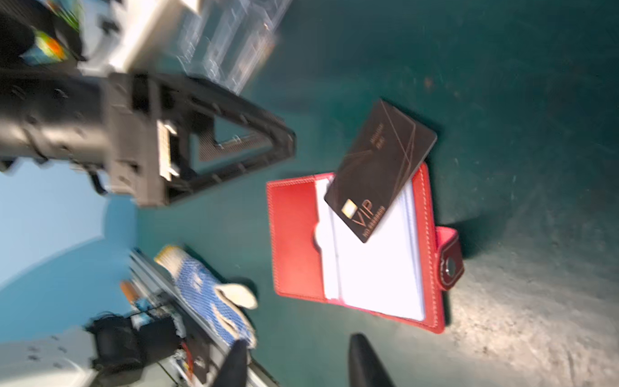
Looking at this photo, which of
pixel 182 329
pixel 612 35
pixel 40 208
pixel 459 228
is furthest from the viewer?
pixel 40 208

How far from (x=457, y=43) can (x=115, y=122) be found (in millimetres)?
198

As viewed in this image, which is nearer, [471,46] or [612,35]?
[612,35]

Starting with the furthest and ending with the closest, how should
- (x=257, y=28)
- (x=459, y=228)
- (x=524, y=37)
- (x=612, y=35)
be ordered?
(x=257, y=28) > (x=459, y=228) > (x=524, y=37) > (x=612, y=35)

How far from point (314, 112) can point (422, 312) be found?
0.168 meters

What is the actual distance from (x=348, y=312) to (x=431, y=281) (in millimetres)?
82

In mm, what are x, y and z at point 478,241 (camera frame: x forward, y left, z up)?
(189, -98, -26)

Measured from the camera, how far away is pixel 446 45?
0.634ft

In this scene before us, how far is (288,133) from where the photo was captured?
17.2cm

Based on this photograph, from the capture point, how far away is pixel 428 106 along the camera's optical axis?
203 mm

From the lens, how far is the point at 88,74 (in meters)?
0.164

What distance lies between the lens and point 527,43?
16.7cm

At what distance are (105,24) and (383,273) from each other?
23.1 cm

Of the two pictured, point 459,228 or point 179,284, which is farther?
point 179,284

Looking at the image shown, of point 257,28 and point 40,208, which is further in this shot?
point 40,208

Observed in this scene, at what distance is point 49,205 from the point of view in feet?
1.929

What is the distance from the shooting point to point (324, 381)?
0.928 feet

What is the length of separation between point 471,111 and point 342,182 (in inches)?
3.74

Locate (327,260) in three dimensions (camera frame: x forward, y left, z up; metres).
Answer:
(0.261, -0.014, -0.052)

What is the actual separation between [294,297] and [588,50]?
0.255 metres

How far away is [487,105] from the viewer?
0.594 feet

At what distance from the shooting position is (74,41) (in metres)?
0.168

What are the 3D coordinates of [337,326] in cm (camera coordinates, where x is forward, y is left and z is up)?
(26.8, -2.3, -10.7)
